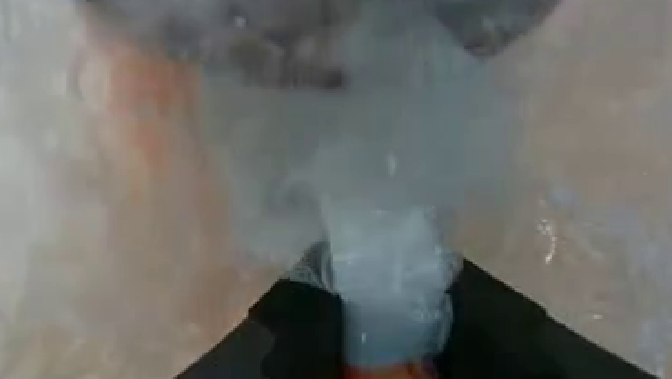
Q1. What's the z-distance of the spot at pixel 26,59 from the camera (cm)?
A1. about 19.8 cm

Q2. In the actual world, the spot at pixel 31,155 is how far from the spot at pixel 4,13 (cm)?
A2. about 5.6 cm

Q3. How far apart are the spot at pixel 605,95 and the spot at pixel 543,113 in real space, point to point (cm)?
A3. about 2.8 cm

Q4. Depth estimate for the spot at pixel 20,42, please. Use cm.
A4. about 20.0 cm

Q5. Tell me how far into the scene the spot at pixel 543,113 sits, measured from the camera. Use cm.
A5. about 22.8 cm

